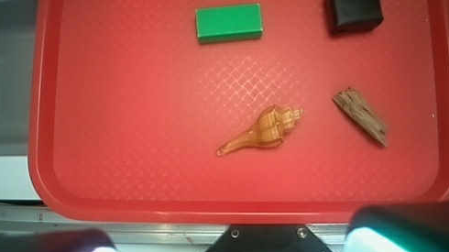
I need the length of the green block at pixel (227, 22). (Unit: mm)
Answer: 62 mm.
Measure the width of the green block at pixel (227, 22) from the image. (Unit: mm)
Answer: 32 mm.
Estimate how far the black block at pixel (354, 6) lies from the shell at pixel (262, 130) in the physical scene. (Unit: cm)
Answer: 14.3 cm.
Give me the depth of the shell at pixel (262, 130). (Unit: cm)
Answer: 26.8 cm.
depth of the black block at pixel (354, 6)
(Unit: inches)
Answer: 10.7 in.
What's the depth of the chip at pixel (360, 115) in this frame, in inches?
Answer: 10.9 in.
